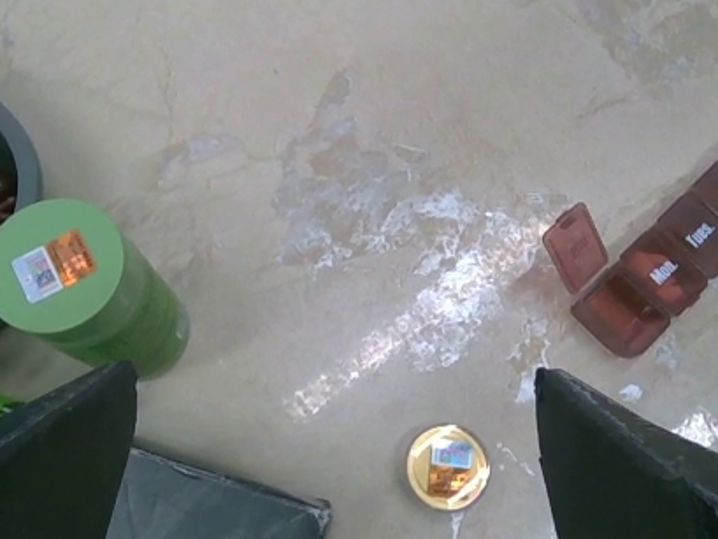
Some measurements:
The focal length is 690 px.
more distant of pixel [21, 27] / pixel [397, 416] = Pixel [21, 27].
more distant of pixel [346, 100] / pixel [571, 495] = Pixel [346, 100].
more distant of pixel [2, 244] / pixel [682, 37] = Pixel [682, 37].
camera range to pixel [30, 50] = 38.6 cm.
